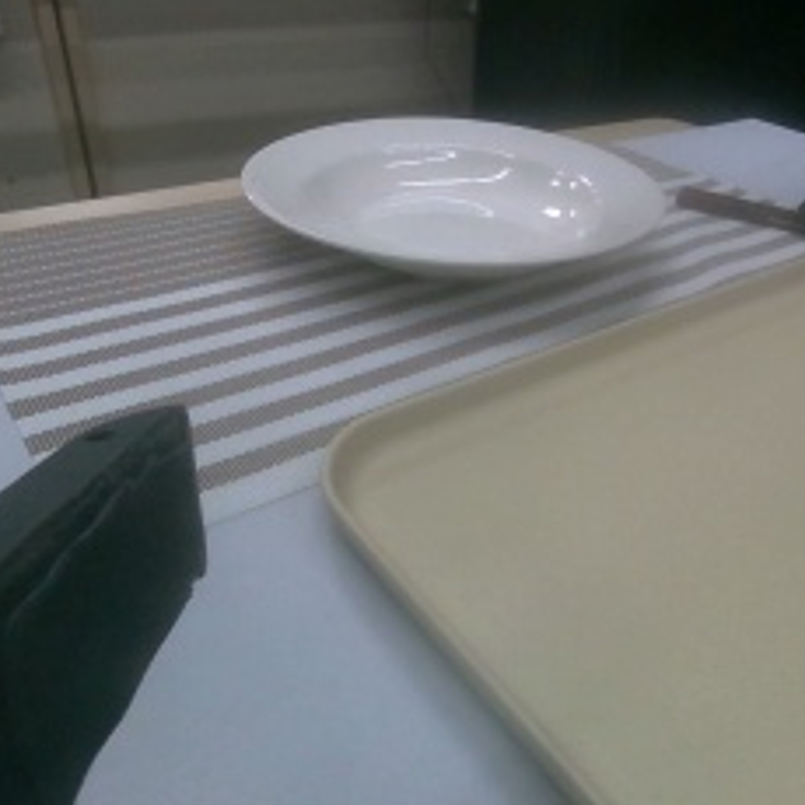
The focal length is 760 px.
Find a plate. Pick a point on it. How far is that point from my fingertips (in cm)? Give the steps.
Where the fingertips would meet: at (544, 435), depth ≈ 11.4 cm
Plate: at (456, 187), depth ≈ 44.9 cm
Ahead = object depth - fingertip depth = 44.9 - 11.4 = 33.5 cm
Right of the fingertips ≈ -2.3 cm
Down from the fingertips ≈ -12.5 cm
Distance = √(ahead² + right² + down²) = √(33.5² + (-2.3)² + (-12.5)²) = 35.8 cm
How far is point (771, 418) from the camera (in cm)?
28.4
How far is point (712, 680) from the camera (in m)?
0.19
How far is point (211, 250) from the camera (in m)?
0.37
